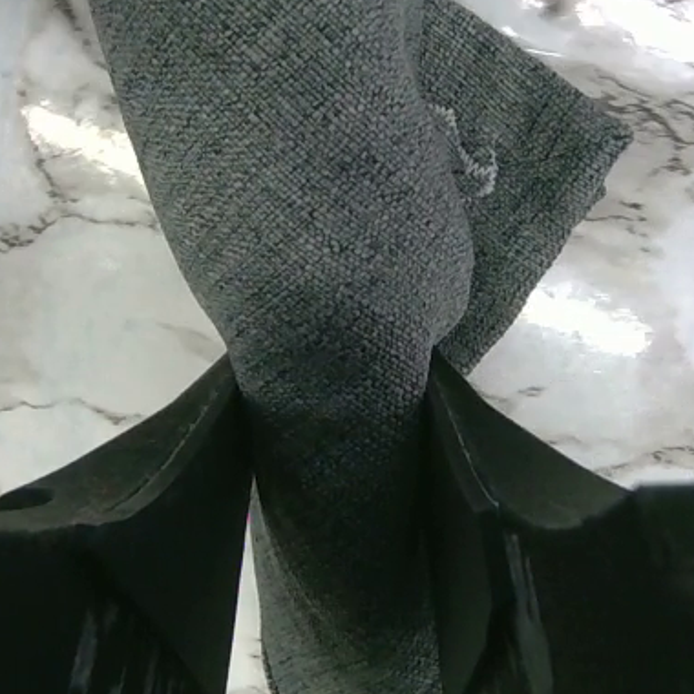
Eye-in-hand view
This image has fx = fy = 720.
[request] Are my fingertips within 3 cm of the cloth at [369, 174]? Answer in JSON.
[reply] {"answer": false}
